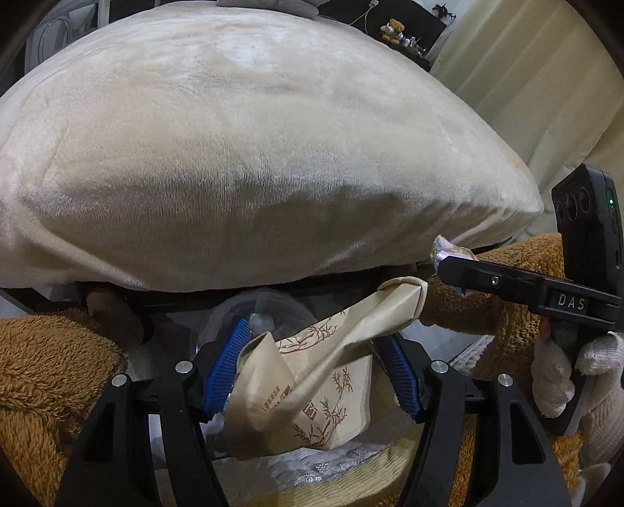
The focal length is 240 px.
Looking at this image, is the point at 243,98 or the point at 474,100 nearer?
the point at 243,98

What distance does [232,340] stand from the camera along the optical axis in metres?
0.090

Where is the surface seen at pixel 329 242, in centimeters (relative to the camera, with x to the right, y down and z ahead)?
(1.6, -1.8, 24.3)

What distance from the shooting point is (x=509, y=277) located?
10.8 centimetres

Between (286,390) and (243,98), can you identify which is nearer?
(286,390)

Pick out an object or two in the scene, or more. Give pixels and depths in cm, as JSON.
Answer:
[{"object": "crumpled paper bag", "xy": [312, 390], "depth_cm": 8.4}]

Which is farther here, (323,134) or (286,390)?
(323,134)

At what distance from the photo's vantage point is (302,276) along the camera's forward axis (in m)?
0.283

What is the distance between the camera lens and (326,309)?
626 millimetres

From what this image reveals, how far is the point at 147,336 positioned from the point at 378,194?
0.484 meters

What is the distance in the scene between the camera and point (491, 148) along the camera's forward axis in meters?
0.398

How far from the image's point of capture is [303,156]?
0.562ft

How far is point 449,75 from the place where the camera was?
132.3cm

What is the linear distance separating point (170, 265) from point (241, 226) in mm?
76

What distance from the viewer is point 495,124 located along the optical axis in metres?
1.024

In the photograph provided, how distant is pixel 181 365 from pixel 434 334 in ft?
2.702

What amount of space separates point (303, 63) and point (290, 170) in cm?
17.0

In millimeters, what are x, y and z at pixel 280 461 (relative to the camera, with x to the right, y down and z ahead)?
(-50, 310, 274)
